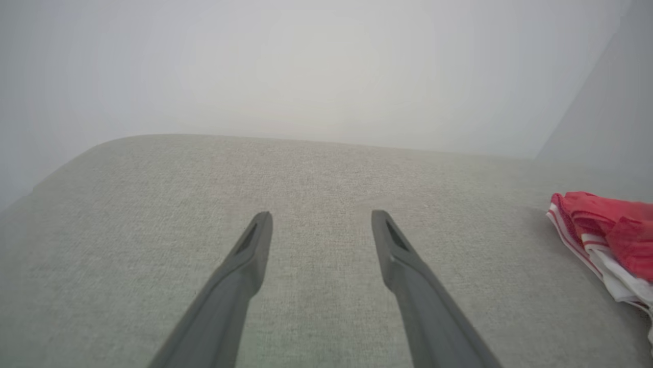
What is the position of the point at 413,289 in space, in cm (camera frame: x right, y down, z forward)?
(2.4, 3.2, 6.9)

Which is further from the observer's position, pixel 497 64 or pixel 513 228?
pixel 497 64

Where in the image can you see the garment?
[607,235]

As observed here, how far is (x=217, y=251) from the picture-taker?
8.08 inches

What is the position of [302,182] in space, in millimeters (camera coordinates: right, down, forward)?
(-28, 8, 295)

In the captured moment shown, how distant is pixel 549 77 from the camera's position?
1.862ft

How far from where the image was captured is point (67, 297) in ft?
0.54

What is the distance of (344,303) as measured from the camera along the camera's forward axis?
178 millimetres

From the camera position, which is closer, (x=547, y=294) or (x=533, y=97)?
(x=547, y=294)

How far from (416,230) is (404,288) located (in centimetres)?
18.1

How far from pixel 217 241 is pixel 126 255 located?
0.235ft

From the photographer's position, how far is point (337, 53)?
51.0cm

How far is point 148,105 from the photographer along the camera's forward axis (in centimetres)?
54.3

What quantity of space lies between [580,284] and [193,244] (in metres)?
0.34

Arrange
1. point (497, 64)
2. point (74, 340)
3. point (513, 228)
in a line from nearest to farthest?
point (74, 340), point (513, 228), point (497, 64)

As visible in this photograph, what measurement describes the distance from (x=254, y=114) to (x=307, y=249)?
436mm

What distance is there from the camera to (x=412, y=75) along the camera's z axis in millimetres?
546

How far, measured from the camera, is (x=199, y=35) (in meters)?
0.47
